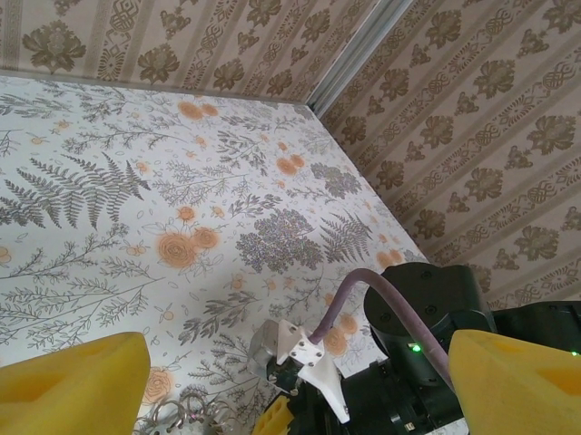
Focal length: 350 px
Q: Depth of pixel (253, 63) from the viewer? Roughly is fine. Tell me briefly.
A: It's 67 centimetres away.
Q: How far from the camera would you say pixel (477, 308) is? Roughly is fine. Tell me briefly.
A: Somewhere near 20 centimetres.
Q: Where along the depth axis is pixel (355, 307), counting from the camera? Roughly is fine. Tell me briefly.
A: Somewhere near 50 centimetres.
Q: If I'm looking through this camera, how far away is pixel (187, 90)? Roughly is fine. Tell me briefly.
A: 62 centimetres, roughly.
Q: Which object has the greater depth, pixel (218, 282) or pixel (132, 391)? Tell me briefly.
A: It's pixel (218, 282).
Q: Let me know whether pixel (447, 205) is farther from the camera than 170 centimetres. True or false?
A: false
